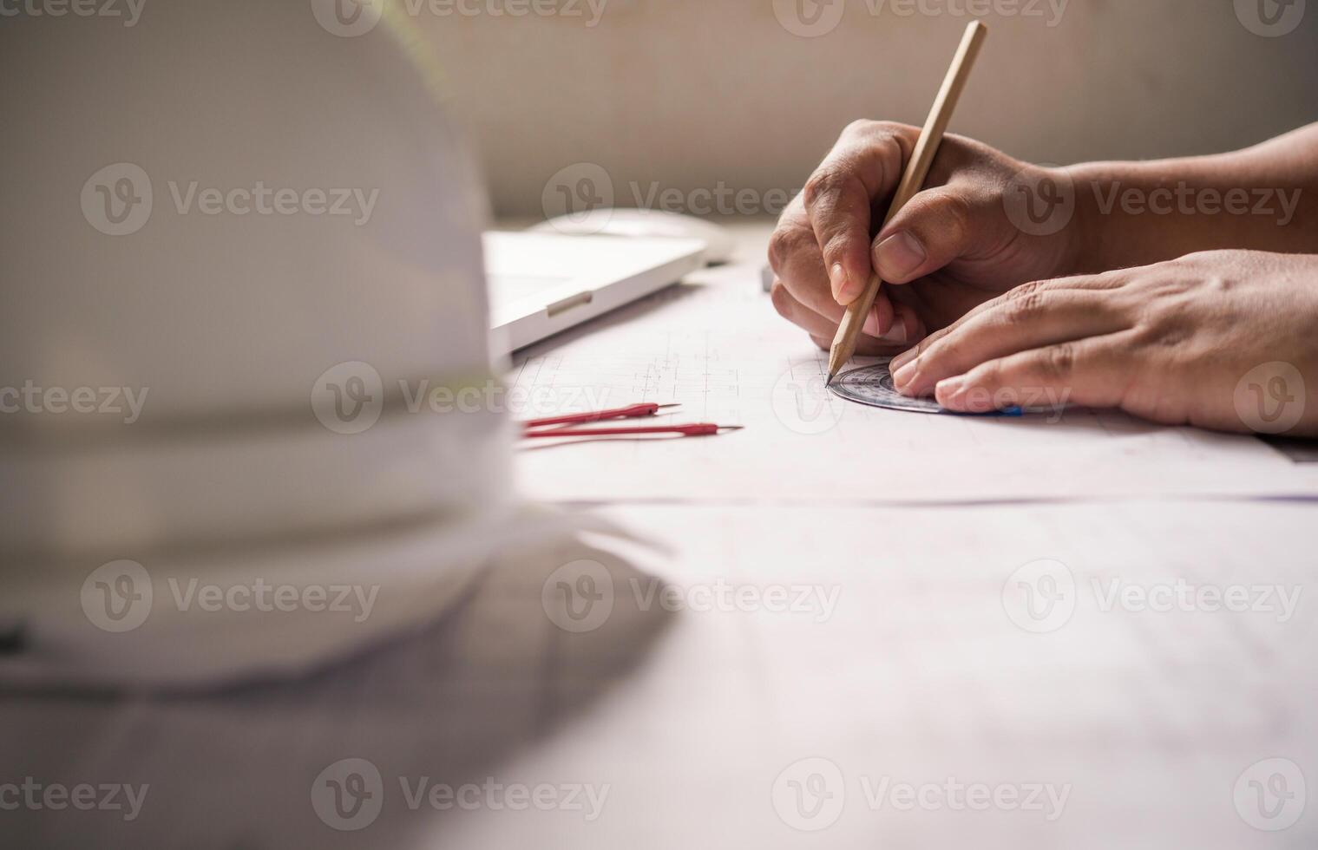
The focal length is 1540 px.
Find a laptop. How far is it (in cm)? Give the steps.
Position in the image: (573, 279)
Opposite edges: (492, 298), (703, 251)
Size in pixels = sqrt((703 - 492)**2 + (298 - 251)**2) = 216 px
Actual size ~ 12.0 cm
Distance = focal length * actual size / size in pixels = 1540 * 12.0 / 216 = 85.6 cm
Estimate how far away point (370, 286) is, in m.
0.476
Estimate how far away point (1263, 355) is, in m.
0.594
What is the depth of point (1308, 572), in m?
0.500
